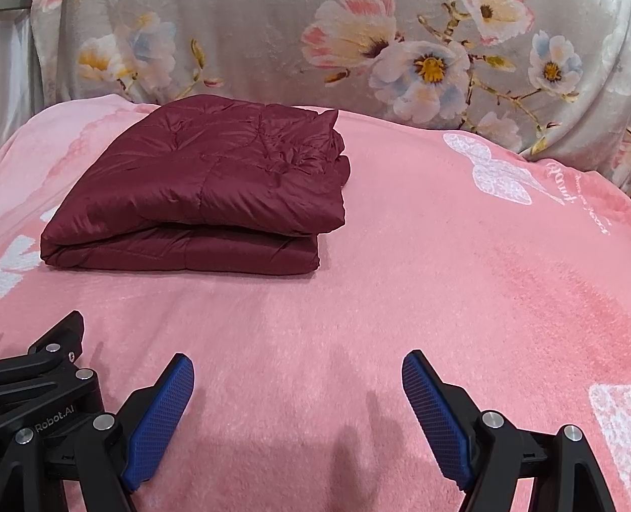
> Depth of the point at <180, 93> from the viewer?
Around 589 millimetres
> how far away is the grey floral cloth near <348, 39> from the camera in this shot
Around 489 millimetres
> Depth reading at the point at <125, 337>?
Around 165 millimetres
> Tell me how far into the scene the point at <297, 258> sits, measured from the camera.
Around 214 millimetres
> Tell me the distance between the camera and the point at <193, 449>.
Around 116 millimetres
